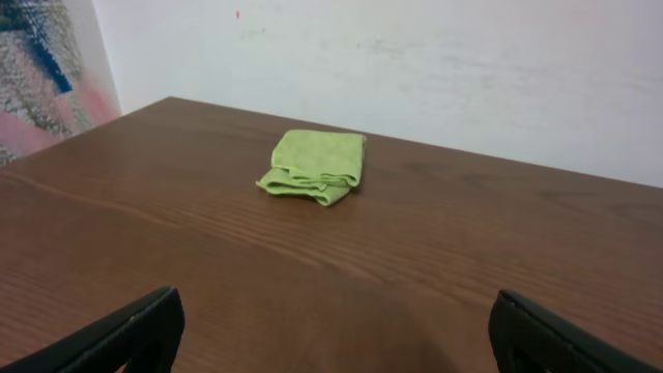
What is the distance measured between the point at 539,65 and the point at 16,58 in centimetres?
90.7

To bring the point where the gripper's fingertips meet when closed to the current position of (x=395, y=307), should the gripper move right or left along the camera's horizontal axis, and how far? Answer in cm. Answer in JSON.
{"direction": "right", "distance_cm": 5.6}

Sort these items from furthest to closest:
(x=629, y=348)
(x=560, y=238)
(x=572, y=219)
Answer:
(x=572, y=219) → (x=560, y=238) → (x=629, y=348)

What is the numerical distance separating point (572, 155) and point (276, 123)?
20.58 inches

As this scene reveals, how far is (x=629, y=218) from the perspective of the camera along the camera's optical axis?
0.453 m

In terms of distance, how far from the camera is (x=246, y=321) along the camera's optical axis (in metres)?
0.279

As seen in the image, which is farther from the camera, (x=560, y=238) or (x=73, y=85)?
(x=73, y=85)

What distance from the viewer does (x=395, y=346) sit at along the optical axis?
0.270 meters

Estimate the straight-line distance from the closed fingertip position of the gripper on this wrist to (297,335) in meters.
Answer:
0.199

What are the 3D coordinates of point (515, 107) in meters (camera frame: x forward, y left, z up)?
(0.559, -0.302, 0.133)

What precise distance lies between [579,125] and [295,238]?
500mm

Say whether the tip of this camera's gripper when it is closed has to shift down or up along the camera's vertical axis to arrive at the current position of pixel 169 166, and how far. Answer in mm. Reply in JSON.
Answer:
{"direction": "up", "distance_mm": 63}

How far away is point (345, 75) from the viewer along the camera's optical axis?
61.8 centimetres

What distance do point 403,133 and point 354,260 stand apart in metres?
0.356

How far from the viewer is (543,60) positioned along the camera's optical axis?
517 millimetres

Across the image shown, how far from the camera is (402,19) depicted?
1.801 feet

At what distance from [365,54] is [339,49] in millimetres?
48

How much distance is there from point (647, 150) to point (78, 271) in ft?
2.563

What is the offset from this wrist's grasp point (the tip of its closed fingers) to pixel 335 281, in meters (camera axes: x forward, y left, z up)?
(0.228, -0.002, -0.057)

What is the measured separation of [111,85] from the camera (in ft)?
2.602

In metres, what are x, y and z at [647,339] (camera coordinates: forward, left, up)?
(0.294, -0.275, -0.134)

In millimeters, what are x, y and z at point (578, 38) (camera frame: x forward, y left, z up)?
(492, -361, 219)

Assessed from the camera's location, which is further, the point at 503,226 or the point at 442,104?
the point at 442,104

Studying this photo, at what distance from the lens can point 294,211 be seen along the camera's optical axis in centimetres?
41.0

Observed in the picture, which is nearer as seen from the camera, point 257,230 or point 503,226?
point 257,230

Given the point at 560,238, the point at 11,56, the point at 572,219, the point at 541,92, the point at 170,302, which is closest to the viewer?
the point at 170,302

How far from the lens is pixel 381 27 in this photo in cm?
56.4
